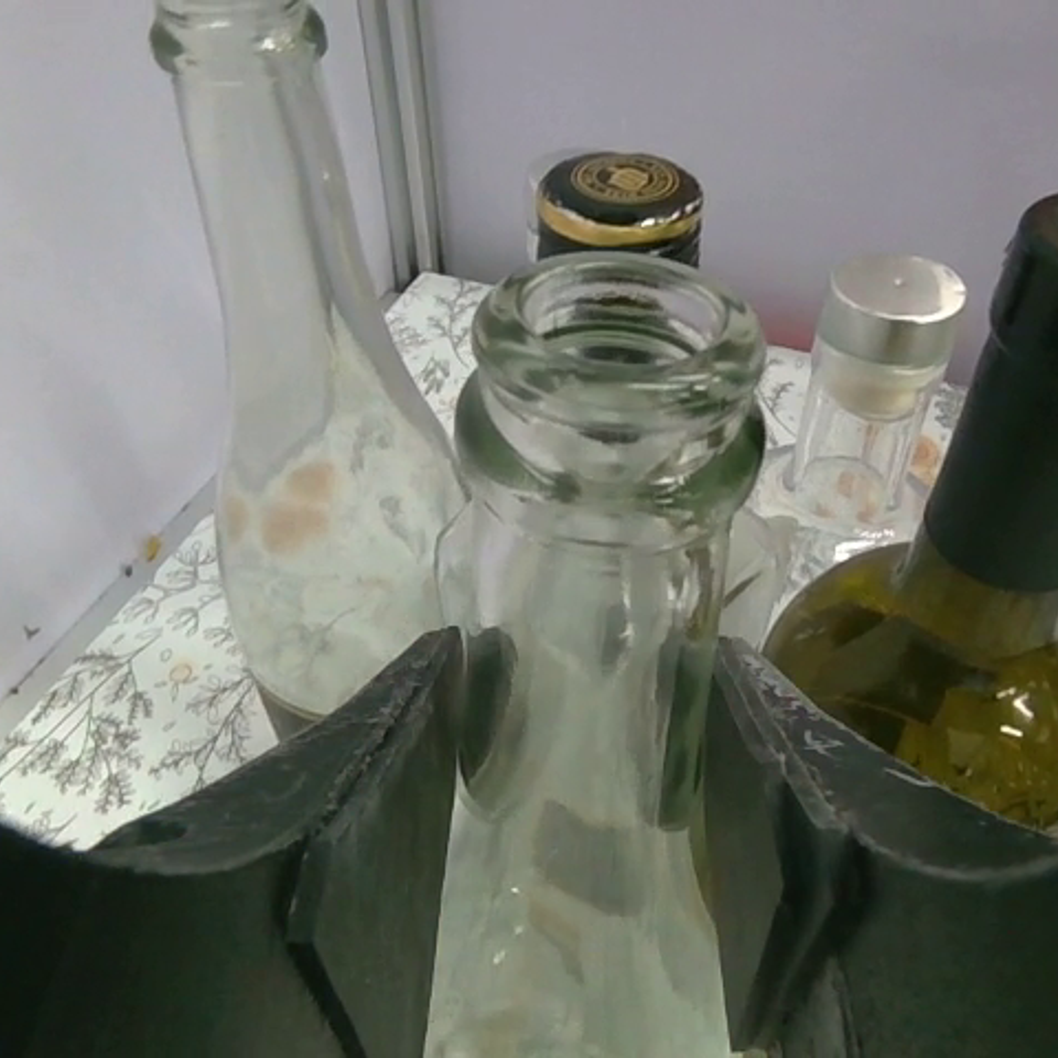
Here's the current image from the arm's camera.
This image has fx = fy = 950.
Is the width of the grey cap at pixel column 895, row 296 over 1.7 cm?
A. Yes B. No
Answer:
A
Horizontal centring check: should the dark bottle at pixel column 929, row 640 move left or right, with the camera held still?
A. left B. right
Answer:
A
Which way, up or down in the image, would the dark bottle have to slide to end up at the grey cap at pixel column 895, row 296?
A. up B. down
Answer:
A
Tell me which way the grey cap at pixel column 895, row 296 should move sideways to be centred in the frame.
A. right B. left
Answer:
B
